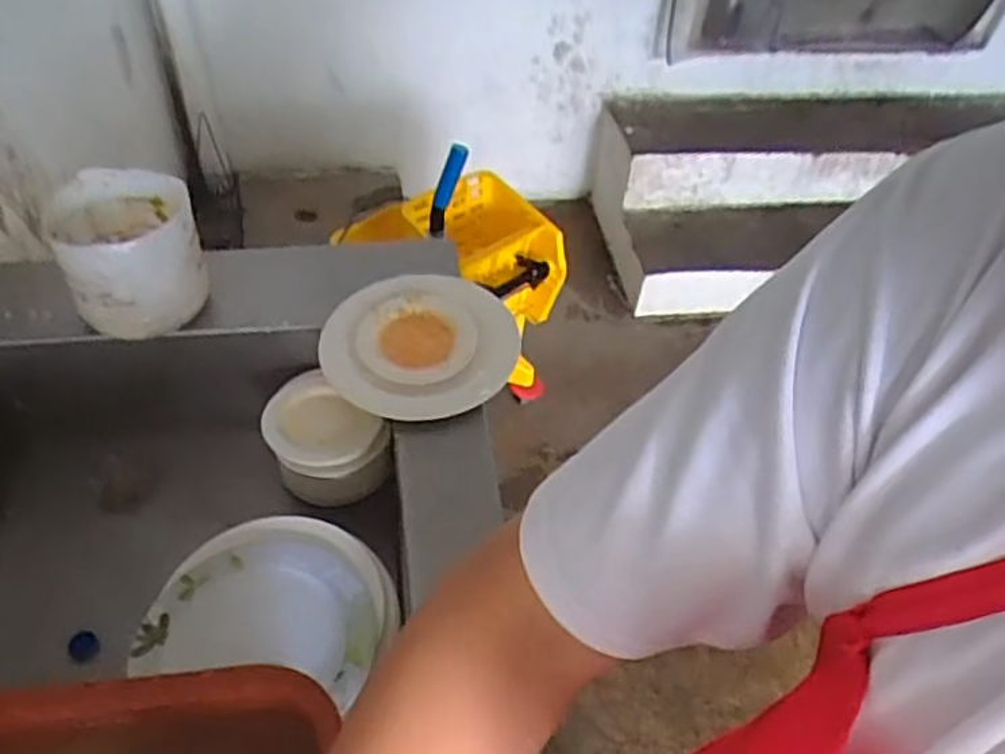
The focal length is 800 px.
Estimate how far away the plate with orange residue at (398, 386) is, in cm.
100.3
